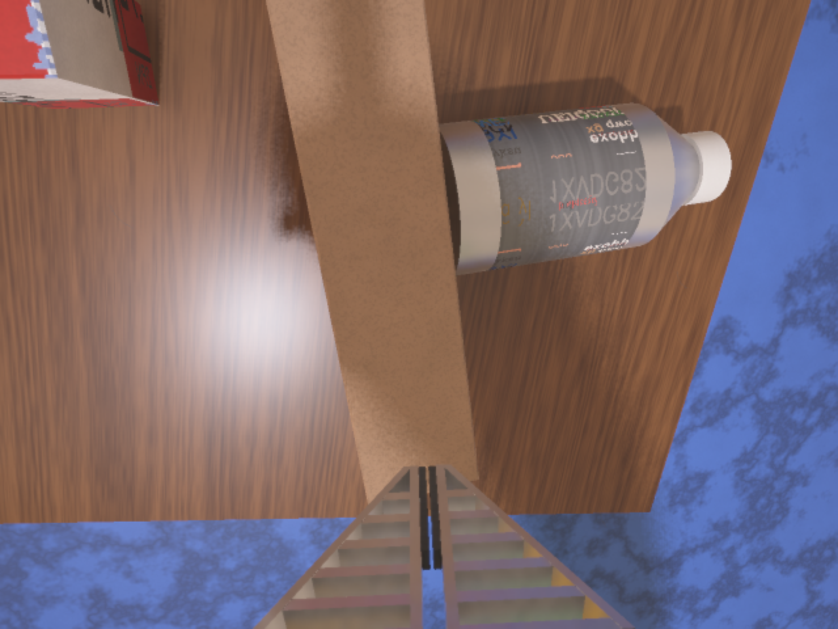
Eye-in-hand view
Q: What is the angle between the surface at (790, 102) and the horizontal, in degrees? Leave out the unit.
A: 0
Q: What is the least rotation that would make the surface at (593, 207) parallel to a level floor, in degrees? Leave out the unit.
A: 10
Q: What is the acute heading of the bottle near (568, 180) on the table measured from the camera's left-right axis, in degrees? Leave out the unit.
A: 6
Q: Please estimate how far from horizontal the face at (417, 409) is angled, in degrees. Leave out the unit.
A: 0
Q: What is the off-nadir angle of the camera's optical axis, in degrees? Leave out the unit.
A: 22
